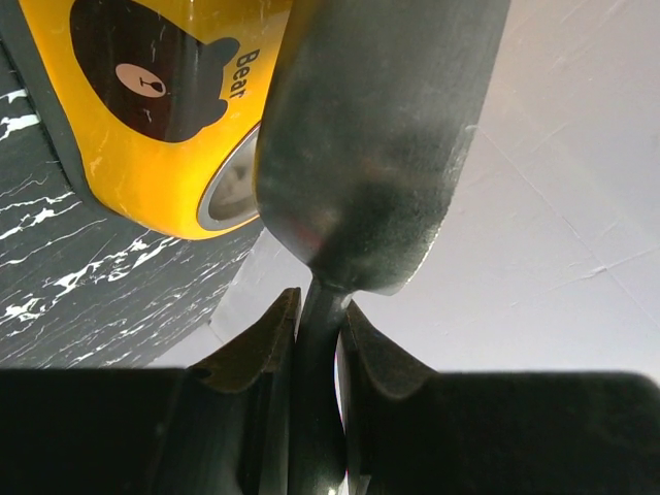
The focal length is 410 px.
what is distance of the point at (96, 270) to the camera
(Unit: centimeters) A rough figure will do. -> 29 centimeters
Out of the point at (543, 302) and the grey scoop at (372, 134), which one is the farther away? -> the point at (543, 302)
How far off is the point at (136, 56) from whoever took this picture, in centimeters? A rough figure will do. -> 11 centimeters
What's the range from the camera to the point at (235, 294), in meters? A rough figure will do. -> 0.74 meters
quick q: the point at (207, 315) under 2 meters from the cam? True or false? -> true
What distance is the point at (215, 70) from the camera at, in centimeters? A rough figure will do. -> 12 centimeters
